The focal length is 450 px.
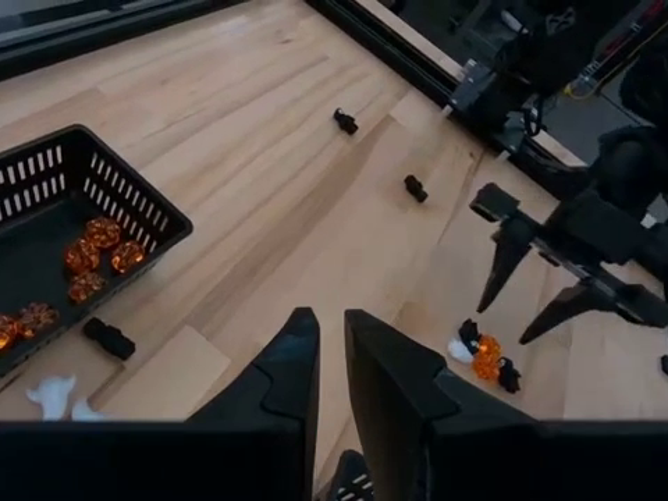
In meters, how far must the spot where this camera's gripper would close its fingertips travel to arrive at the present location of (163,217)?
0.230

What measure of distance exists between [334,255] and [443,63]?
529 millimetres

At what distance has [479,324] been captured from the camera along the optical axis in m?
0.463

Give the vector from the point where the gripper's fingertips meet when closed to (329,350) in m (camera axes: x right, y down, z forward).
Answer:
(-0.006, 0.059, 0.250)

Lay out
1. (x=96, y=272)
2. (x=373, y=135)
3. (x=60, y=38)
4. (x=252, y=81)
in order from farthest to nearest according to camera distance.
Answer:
(x=373, y=135)
(x=252, y=81)
(x=60, y=38)
(x=96, y=272)

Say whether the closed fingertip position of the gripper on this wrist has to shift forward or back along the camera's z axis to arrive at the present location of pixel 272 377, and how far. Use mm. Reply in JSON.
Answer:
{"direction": "back", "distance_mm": 41}

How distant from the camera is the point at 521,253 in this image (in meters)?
0.408

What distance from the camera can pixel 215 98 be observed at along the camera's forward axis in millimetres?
469

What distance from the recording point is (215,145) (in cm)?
42.9

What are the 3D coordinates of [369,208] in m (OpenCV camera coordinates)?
(0.036, -0.045, 0.485)

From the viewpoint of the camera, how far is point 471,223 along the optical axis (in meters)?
0.563

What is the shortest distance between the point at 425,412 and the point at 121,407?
256mm

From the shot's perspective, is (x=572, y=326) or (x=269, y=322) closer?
(x=269, y=322)

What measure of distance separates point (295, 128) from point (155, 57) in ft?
0.544

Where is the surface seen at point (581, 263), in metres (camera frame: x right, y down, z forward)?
(0.213, 0.012, 0.408)

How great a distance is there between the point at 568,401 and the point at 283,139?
39.3cm

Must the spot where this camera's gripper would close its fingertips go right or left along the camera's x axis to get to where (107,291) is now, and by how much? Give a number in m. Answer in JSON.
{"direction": "left", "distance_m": 0.130}

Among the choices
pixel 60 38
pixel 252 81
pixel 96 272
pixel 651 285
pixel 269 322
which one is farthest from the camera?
pixel 651 285

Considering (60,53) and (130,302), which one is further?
(60,53)

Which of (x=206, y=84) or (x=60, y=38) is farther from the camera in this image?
(x=206, y=84)

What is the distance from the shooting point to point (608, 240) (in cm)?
36.9

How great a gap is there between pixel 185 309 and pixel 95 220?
0.092 meters

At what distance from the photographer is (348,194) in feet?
1.587

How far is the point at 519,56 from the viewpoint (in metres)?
0.617

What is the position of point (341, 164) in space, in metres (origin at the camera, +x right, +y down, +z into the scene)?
(0.007, -0.095, 0.506)

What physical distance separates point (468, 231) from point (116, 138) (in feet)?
1.297

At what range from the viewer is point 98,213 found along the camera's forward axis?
1.059ft
